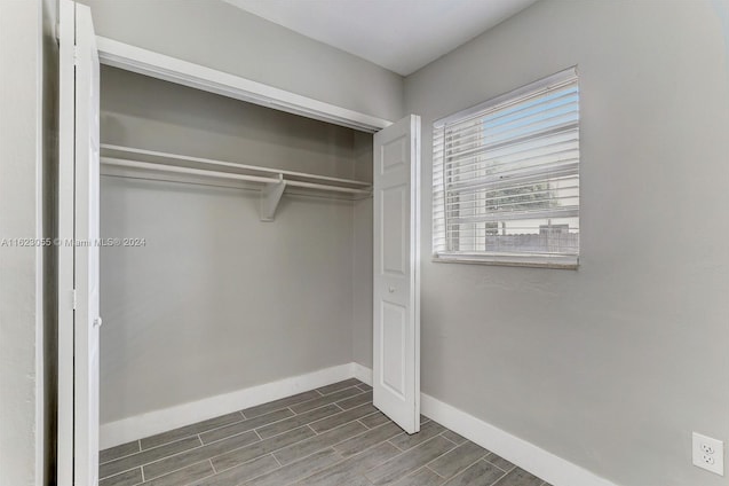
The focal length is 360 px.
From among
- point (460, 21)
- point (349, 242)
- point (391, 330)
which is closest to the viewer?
point (460, 21)

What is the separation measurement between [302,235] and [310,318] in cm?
72

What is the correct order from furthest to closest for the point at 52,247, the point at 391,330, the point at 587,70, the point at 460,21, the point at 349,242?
the point at 349,242 → the point at 391,330 → the point at 460,21 → the point at 587,70 → the point at 52,247

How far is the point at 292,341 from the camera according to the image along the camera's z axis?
3.03m

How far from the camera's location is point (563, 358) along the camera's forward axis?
6.16 ft

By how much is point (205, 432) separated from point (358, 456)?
105 cm

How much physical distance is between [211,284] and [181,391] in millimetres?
743

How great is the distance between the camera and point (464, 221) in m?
2.43

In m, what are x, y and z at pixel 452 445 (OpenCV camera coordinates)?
(0.55, 1.26, 2.25)

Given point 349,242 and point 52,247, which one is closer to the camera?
point 52,247

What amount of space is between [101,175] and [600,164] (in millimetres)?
2759

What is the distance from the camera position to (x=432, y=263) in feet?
8.60

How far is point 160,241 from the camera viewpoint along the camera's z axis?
2420 millimetres

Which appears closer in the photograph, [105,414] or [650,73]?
[650,73]

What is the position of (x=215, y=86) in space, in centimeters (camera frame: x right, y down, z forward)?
(-84, -88, 204)

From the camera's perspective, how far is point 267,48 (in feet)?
7.22

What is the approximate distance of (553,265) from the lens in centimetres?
190

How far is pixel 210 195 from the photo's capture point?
2619mm

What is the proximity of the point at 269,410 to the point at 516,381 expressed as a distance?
176 centimetres

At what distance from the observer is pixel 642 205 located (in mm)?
1590

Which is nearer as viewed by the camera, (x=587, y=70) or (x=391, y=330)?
(x=587, y=70)

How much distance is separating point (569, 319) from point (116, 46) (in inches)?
102

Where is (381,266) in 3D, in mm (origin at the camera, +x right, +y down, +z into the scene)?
(127, 175, 2687)
